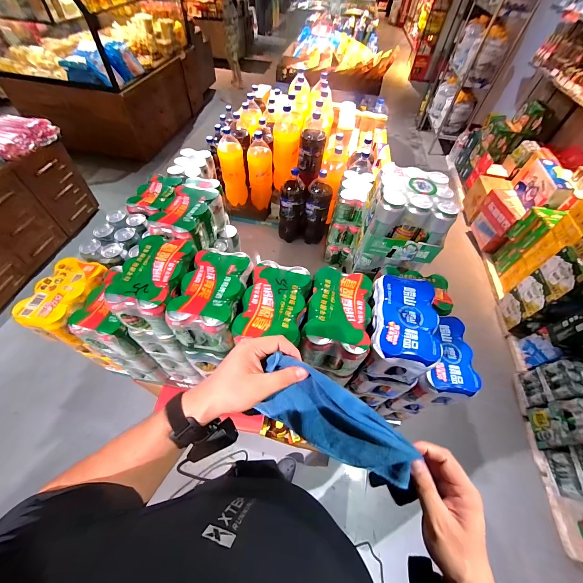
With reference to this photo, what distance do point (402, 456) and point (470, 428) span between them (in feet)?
6.269

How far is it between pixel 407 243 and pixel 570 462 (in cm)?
180.3

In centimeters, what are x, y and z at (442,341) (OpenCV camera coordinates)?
(36.3, 12.0, 63.2)

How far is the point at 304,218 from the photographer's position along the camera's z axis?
118.6 cm

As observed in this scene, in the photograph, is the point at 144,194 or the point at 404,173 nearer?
the point at 404,173

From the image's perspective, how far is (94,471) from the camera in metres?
0.315

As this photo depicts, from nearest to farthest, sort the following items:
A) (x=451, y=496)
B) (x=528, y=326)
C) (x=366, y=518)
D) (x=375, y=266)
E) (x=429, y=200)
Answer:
1. (x=451, y=496)
2. (x=429, y=200)
3. (x=375, y=266)
4. (x=366, y=518)
5. (x=528, y=326)

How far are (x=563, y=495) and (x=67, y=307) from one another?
2555 millimetres

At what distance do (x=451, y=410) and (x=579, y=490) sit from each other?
2.114ft

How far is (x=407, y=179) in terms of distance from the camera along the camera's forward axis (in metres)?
0.724

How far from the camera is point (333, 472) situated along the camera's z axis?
1487mm

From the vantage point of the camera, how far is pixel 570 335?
1673 mm

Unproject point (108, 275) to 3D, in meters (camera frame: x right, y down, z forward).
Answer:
(-0.473, -0.043, 0.681)

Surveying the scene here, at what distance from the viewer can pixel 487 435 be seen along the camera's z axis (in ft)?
5.667

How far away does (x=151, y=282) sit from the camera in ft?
1.764

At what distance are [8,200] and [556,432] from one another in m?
3.914

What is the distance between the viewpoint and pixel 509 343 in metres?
2.185

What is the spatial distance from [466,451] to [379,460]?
1.922 m

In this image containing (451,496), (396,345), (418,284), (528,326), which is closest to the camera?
(451,496)

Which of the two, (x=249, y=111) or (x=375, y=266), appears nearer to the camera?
(x=375, y=266)

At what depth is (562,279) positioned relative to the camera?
1.756m

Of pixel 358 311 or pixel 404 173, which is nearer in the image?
pixel 358 311

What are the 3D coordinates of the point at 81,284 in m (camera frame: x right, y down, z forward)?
(-0.538, -0.019, 0.674)
